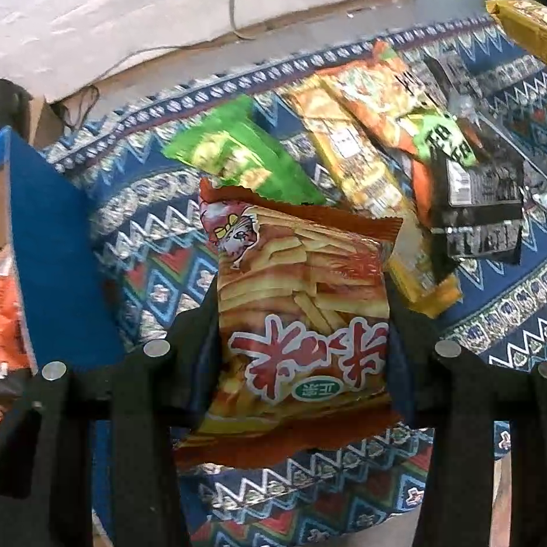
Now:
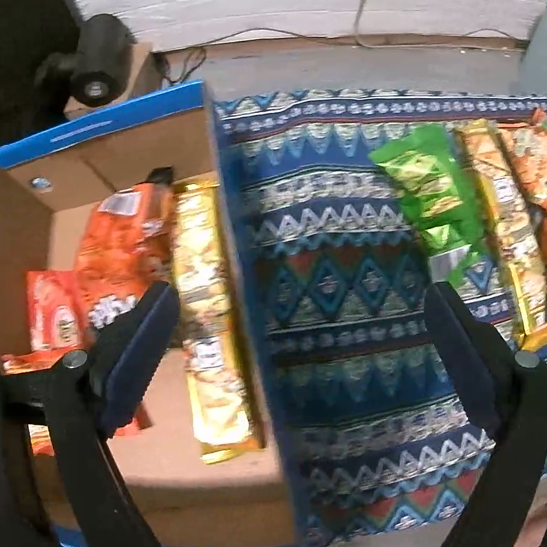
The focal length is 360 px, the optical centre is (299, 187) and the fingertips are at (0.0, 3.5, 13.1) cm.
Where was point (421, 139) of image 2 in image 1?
[223, 117]
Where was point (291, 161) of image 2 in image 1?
[119, 177]
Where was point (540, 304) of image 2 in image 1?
[422, 264]
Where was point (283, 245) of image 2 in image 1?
[121, 263]
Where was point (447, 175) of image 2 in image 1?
[244, 147]
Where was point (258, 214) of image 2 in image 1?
[99, 237]
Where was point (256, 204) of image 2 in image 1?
[97, 228]
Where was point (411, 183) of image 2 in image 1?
[210, 167]
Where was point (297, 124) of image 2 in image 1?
[122, 139]
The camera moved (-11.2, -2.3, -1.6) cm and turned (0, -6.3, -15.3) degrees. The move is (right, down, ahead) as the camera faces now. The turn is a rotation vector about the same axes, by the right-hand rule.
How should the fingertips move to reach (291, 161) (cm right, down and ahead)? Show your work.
Match in image 1: (119, 177)
Lens distortion: too large to triangulate
Estimated depth ≈ 32.0 cm
Right of the camera = (x − centre x) × depth ÷ focal length = (291 − 299) × 32.0 ÷ 360 = -0.7 cm
Down from the camera = (y − centre y) × depth ÷ focal length = (161 − 187) × 32.0 ÷ 360 = -2.3 cm
Offset = (right, down, depth) − fingertips = (-0.7, -2.3, 32.0) − (0.0, 3.5, 13.1) = (-0.7, -5.8, 18.9) cm
Between the fingers? no
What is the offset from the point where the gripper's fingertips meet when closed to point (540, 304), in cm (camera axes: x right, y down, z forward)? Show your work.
Match in image 1: (422, 264)
Lens distortion: too large to triangulate
Estimated depth ≈ 24.6 cm
Right of the camera ≈ 20.7 cm
Down from the camera ≈ 10.1 cm
Offset = (right, down, depth) − fingertips = (20.7, 10.1, 24.6) − (0.0, 3.5, 13.1) = (20.7, 6.6, 11.5) cm
Between the fingers? no
